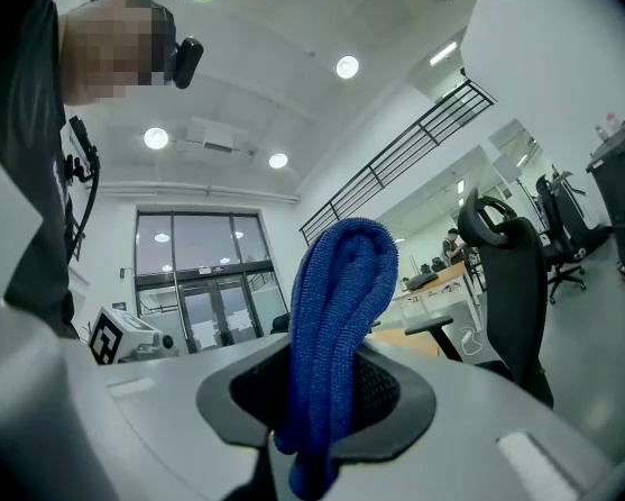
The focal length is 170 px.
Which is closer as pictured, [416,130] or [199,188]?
[416,130]

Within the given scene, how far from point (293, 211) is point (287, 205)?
0.327 m

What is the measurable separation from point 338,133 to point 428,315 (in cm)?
506.9

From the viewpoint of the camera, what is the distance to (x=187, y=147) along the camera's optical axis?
3.213 meters

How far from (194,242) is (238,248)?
1205 mm

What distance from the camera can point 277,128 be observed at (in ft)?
13.273

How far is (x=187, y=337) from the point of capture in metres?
2.960

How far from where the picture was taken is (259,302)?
437.9 centimetres

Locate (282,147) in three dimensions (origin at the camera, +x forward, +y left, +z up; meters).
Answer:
(4.665, 0.945, 3.129)

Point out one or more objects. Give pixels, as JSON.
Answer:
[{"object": "cloth", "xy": [337, 329]}]

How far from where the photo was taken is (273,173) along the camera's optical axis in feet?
17.300

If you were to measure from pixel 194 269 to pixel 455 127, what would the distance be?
6.613 m

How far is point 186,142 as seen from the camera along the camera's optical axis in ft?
10.053

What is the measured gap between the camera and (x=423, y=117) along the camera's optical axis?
2693 millimetres

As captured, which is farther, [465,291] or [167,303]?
[167,303]

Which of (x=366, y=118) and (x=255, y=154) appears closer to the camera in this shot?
(x=366, y=118)

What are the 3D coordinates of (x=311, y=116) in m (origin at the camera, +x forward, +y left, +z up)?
(3.970, 0.064, 3.727)

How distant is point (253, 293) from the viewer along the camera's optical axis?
14.369 feet
